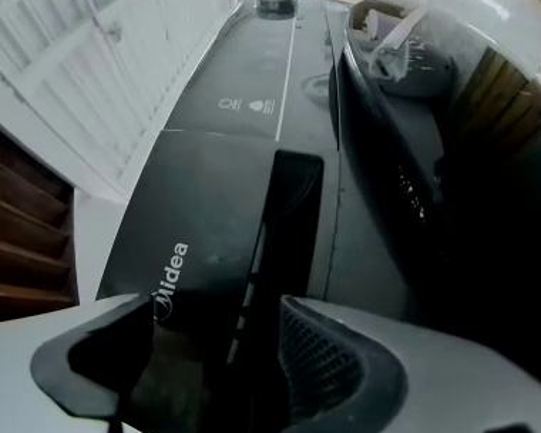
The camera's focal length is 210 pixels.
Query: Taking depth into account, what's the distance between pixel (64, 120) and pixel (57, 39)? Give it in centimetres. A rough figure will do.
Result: Just about 75 cm.
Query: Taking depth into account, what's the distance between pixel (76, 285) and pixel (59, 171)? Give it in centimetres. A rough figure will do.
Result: Just about 98 cm.
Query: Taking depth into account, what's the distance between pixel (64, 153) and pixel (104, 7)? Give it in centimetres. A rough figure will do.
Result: Just about 146 cm.
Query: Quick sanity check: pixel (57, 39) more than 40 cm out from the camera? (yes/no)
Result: yes
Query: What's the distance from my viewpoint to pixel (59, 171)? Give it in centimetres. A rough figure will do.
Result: 118 cm.
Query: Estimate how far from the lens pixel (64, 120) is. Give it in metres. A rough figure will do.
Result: About 1.24 m from the camera.
